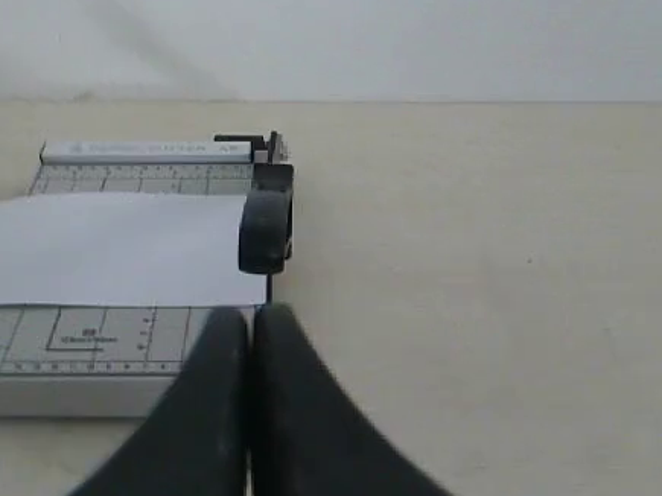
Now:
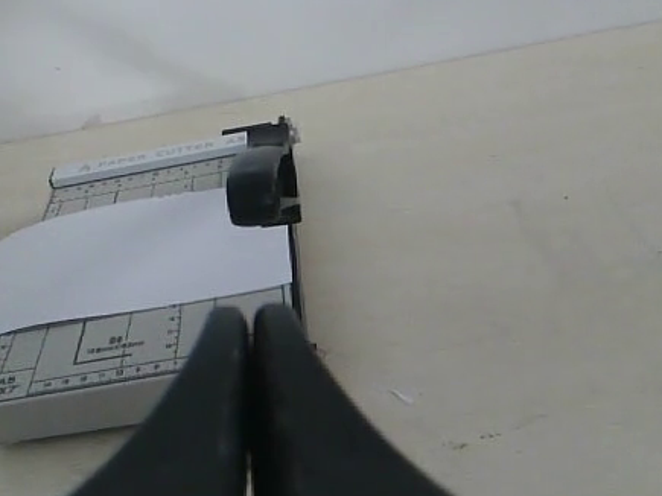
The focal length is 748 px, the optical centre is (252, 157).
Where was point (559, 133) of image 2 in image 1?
[533, 194]
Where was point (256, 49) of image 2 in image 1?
[258, 56]
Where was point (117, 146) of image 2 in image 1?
[107, 127]
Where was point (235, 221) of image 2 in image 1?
[242, 266]
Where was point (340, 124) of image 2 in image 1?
[327, 145]
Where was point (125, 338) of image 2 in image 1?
[98, 332]
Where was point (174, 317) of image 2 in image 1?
[148, 319]
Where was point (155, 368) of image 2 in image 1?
[125, 368]
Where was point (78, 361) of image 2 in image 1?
[50, 347]
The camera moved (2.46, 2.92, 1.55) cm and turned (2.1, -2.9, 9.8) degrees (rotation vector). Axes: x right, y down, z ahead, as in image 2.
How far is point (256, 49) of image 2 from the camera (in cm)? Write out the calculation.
Same point in image 1: (258, 56)
Lens distortion: small
Without the rotation = (258, 56) rotated by (-2.1, 2.9, -9.8) degrees = (281, 81)
Shift in y = 81 - 49 = 32 px
Pixels from centre = 81 - 157 = -76 px
Depth = (focal length × move down - pixels from centre × move ahead) / shift = (748 × 2.92 - (-76) × 1.55) / 32 = (2184.16 - (-117.8)) / 32 = 2301.96 / 32 = 71.9 cm
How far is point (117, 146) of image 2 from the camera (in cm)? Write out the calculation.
Same point in image 1: (107, 127)
Lens distortion: small
Without the rotation = (107, 127) rotated by (-2.1, 2.9, -9.8) degrees = (145, 176)
Shift in y = 176 - 146 = 30 px
Pixels from centre = 176 - 157 = 19 px
Depth = (focal length × move down - pixels from centre × move ahead) / shift = (748 × 2.92 - 19 × 1.55) / 30 = (2184.16 - 29.45) / 30 = 2154.71 / 30 = 71.8 cm
